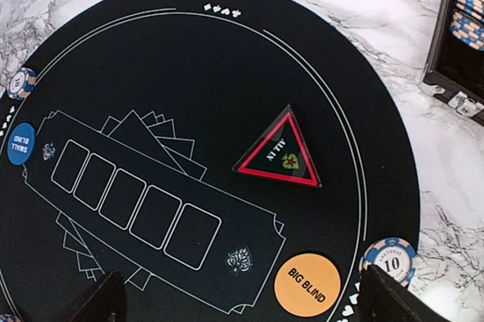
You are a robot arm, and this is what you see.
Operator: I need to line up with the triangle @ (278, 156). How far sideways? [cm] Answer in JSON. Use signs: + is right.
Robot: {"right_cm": 2.8}
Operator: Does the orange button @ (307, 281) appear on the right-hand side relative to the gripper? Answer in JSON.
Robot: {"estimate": true}
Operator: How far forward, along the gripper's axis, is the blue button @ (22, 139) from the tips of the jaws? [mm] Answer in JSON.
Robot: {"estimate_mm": 189}
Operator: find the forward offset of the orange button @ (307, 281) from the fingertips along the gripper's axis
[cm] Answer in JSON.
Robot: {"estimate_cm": 7.3}
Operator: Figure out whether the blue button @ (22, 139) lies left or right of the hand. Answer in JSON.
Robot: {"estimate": "left"}
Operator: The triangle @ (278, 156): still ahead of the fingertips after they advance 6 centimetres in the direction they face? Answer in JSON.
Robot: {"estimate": true}
